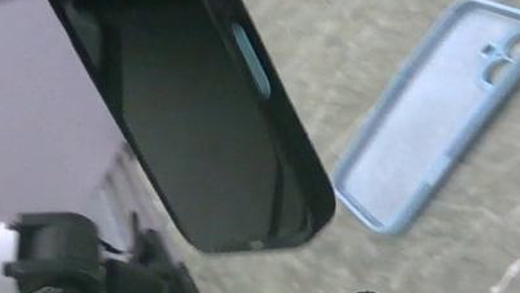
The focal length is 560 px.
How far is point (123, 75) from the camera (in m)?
0.178
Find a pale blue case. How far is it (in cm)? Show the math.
Pixel: (478, 53)
Opposite edges: (354, 212), (512, 8)
Size in the image = √((512 − 354)² + (212 − 8)²) = 258 px
True size ≈ 15.4 cm
Depth = focal length × true size / size in the image = 560 × 15.4 / 258 = 33.4 cm
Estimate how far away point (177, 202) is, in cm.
19.6
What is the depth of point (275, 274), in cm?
43.2
